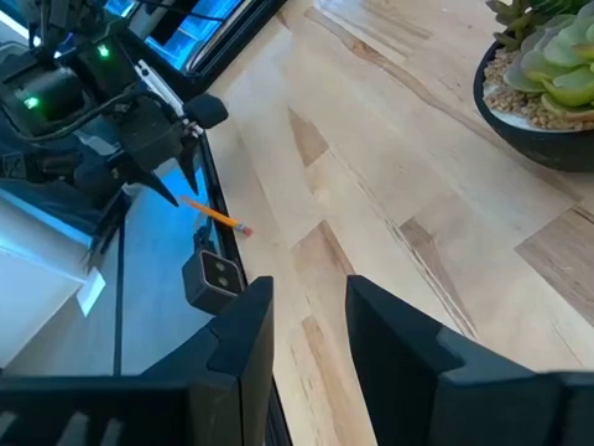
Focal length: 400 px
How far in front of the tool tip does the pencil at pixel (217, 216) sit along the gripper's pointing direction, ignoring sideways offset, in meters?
Roughly 0.322m ahead of the tips.
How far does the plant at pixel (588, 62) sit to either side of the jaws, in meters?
I'd say 0.120m to the right.
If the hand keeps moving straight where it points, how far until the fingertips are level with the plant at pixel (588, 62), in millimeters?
The plant at pixel (588, 62) is 84mm ahead.
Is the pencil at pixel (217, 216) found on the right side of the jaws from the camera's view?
nope
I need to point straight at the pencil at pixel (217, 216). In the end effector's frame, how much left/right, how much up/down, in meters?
It's 0.076m to the left and 0.092m down in the gripper's frame.
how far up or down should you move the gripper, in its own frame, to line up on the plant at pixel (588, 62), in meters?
In the gripper's own frame, the vertical correction needed to align with the plant at pixel (588, 62) is 0.061m up.
